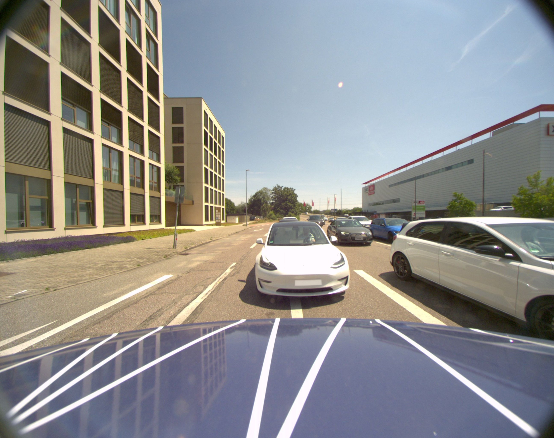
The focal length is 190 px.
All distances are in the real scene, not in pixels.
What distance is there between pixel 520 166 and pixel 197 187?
85.2 meters

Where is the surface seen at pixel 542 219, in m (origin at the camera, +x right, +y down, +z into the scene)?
(33.64, -0.24, 24.79)

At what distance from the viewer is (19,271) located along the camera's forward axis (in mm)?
6531

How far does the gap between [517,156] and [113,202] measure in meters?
92.0

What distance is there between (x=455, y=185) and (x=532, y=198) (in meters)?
62.6

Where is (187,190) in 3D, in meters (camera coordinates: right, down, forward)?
(-16.31, -5.59, 35.11)

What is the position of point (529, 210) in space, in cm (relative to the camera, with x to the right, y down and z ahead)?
(3335, -140, 2582)

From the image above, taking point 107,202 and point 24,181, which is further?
point 107,202

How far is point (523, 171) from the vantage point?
53737 millimetres

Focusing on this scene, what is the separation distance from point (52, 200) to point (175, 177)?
21555 mm

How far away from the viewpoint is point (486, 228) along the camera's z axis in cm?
320

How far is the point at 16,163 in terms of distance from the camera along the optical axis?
10.6 metres

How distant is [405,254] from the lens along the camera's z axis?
168 inches

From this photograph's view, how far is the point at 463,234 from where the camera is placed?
3.16m

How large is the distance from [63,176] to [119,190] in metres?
4.51

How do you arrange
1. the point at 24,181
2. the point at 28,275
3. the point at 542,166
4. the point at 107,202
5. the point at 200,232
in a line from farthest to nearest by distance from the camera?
the point at 542,166, the point at 200,232, the point at 107,202, the point at 24,181, the point at 28,275

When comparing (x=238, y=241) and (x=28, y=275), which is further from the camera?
(x=238, y=241)

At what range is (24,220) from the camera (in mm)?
11827

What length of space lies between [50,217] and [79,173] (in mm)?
3506

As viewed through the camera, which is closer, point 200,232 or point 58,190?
point 58,190

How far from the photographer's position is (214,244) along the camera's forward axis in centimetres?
1353

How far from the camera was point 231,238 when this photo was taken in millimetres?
16892

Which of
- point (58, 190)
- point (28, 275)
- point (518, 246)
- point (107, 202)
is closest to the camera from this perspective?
point (518, 246)
